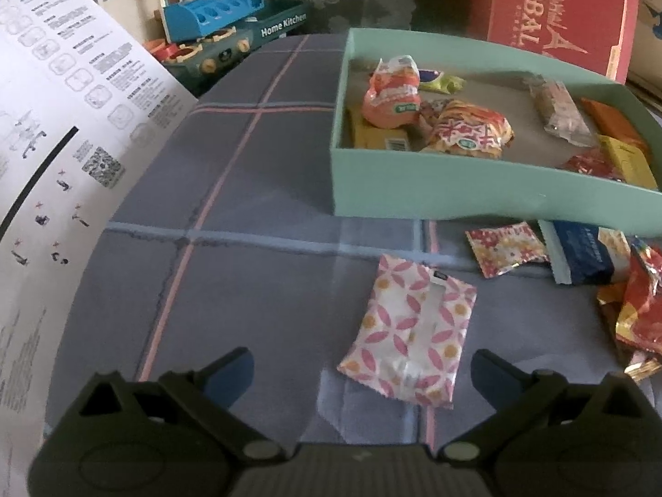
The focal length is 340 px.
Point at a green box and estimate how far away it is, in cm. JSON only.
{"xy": [449, 189], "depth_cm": 20.8}
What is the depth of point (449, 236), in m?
0.225
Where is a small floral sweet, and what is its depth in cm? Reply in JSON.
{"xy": [506, 249], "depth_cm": 21.0}
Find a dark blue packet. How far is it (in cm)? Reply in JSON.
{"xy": [581, 256], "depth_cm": 20.6}
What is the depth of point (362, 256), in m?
0.214
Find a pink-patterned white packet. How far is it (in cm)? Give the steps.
Position in the image: (409, 336)
Edges: (365, 315), (462, 353)
Size in the image = sqrt((462 - 365)^2 + (353 - 315)^2) = 104 px
Actual size ≈ 5.7 cm
Depth = focal length * actual size / size in the image = 340 * 5.7 / 104 = 18.6 cm
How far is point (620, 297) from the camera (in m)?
0.191
